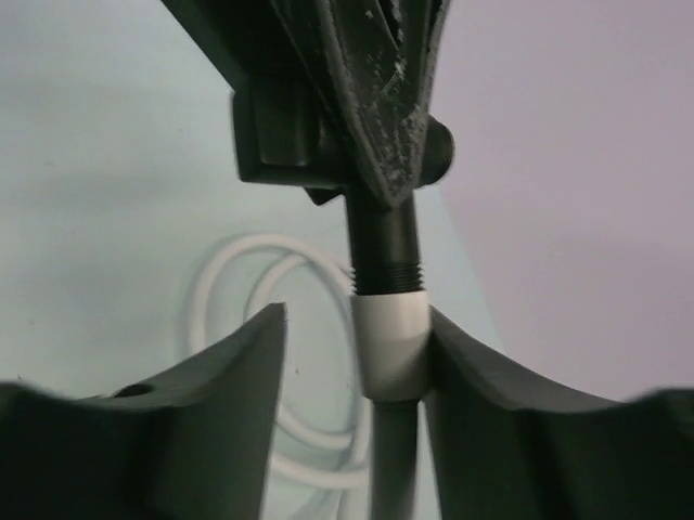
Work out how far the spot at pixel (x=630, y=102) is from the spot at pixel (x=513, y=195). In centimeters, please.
20
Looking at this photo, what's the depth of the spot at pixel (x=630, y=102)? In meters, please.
0.58
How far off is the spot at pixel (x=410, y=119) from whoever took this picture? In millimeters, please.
106
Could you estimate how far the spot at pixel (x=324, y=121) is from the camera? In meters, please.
0.10
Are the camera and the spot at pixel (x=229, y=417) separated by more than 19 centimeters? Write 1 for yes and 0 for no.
0
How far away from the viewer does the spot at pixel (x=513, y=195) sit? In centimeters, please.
71
